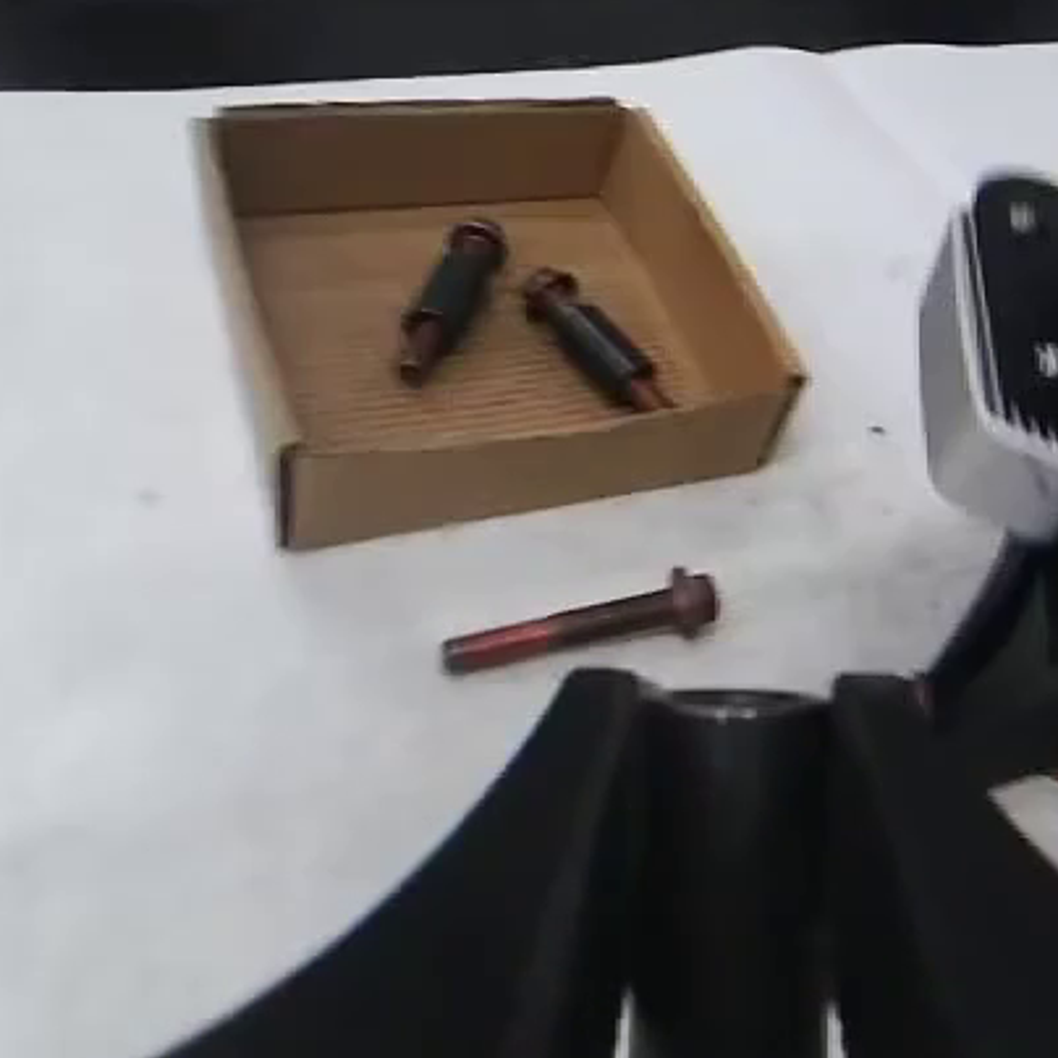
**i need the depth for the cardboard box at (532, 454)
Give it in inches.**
Approx. 14.0 in

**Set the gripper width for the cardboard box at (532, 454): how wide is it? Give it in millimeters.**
Approx. 159 mm

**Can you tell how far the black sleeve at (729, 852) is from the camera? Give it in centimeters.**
Approx. 10.6 cm

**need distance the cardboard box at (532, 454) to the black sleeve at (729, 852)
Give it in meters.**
Approx. 0.258 m

